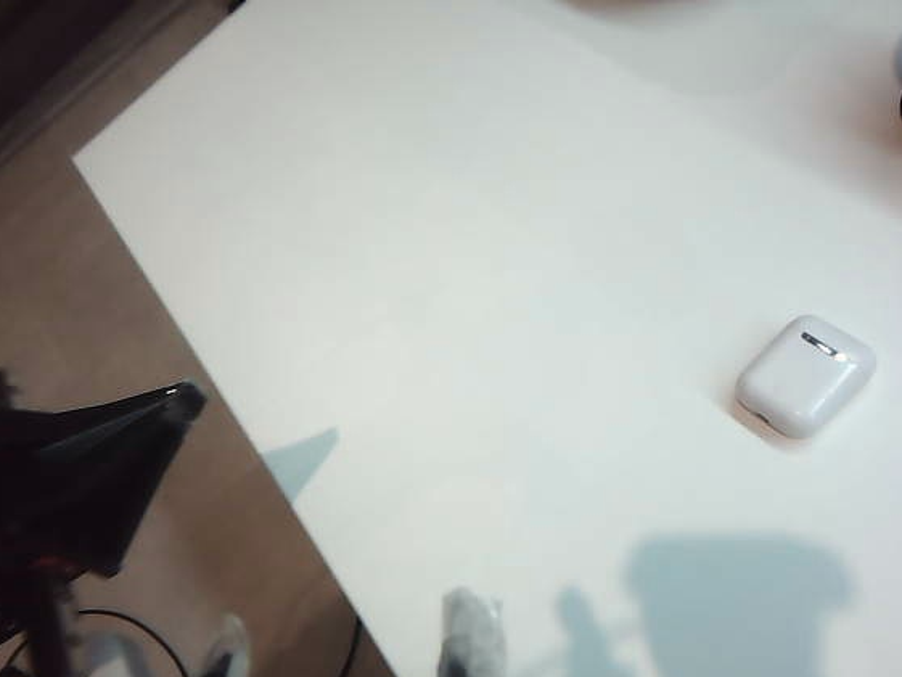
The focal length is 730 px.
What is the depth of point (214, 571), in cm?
140.0
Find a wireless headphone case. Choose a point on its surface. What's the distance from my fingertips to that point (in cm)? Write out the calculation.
Where the fingertips would meet: pixel (341, 668), depth ≈ 9.6 cm
Wireless headphone case: pixel (803, 375), depth ≈ 33.9 cm
Forward = object depth - fingertip depth = 33.9 - 9.6 = 24.3 cm
Right of the fingertips ≈ 19.1 cm
Down from the fingertips ≈ -4.1 cm
Distance = √(forward² + right² + down²) = √(24.3² + 19.1² + (-4.1)²) = 31.2 cm
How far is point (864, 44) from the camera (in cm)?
42.8
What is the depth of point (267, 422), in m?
0.485
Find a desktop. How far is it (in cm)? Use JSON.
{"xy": [529, 242], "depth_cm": 46.2}
